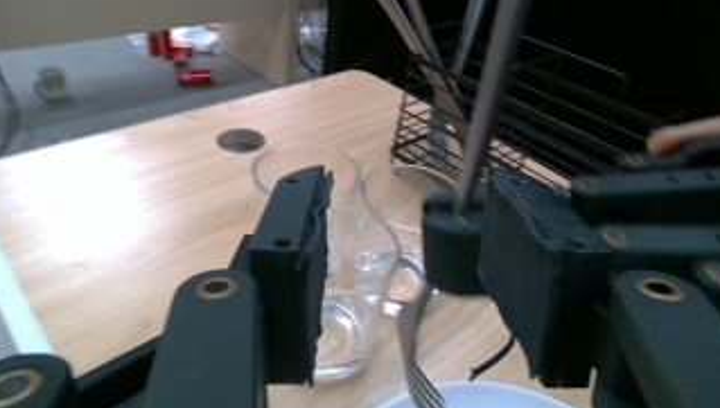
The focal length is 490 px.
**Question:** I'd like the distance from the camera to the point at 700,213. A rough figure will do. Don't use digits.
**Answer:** Fourteen centimetres.

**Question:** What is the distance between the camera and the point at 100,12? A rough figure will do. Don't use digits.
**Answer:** One hundred forty-five centimetres.

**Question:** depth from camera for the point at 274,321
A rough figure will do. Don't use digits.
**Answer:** Eight centimetres.

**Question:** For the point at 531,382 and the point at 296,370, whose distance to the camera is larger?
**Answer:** The point at 531,382.

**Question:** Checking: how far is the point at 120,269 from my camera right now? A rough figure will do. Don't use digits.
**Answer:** Thirty-five centimetres.

